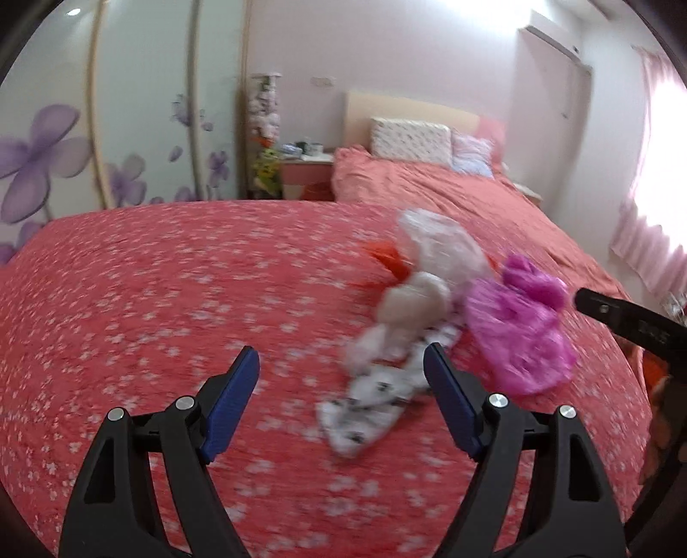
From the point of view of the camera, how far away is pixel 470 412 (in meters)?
0.069

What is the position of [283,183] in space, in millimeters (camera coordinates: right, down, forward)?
(-466, -762, 1958)

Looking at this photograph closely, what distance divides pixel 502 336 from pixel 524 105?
292.1 centimetres

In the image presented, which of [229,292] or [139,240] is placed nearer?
[229,292]

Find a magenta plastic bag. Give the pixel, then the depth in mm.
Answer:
(515, 331), 161 mm

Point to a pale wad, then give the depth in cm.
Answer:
(411, 309), 19.6 cm

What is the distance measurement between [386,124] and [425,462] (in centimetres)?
215.8

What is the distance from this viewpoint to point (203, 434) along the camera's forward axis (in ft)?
0.199

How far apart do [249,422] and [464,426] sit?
12.8 centimetres

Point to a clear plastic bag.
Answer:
(442, 244)

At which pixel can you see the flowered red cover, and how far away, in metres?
(150, 301), 0.212 metres

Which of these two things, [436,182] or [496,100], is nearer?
[436,182]

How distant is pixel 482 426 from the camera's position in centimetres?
6.3

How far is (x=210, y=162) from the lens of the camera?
1485mm

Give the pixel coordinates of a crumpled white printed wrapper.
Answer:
(369,407)

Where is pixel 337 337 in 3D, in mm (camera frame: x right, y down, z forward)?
(-4, 45, 206)

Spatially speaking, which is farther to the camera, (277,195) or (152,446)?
(277,195)

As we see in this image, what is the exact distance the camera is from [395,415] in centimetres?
14.5

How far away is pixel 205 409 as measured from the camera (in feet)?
0.225

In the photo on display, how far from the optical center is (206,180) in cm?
148.6

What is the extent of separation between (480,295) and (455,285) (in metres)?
0.025

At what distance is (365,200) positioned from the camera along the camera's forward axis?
1.206 meters
